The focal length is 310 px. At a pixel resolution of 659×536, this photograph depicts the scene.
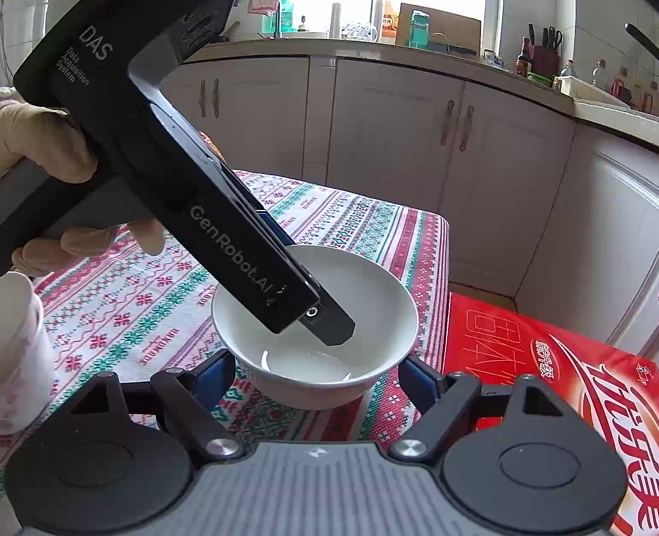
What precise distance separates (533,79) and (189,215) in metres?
1.35

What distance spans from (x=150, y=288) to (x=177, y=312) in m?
0.05

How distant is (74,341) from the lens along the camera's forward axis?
0.18 meters

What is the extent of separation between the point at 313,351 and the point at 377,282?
55mm

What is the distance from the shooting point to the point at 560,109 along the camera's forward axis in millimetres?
644

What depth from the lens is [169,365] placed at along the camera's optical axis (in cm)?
18.7

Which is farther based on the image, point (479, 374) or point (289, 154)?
point (289, 154)

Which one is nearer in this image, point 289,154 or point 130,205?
point 130,205

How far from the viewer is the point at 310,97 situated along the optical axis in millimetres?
898

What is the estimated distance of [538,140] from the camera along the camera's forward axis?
2.442 feet

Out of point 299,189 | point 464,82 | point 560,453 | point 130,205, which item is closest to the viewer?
point 560,453

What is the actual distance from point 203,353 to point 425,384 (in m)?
0.15

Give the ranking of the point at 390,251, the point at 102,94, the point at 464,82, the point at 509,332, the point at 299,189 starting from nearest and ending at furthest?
1. the point at 102,94
2. the point at 509,332
3. the point at 390,251
4. the point at 299,189
5. the point at 464,82

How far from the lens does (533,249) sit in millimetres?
924

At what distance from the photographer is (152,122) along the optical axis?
71 millimetres

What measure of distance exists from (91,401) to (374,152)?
3.228ft

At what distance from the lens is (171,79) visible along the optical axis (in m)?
0.95

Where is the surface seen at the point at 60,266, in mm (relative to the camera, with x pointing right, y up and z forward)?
(-128, 2, 112)

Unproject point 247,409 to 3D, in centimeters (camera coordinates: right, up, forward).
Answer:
(-4.8, -8.3, 17.0)

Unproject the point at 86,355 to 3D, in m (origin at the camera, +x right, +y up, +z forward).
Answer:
(-0.178, -0.063, 0.177)

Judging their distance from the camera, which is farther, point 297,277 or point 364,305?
point 364,305

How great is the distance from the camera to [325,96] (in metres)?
0.88

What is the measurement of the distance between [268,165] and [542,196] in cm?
92.6
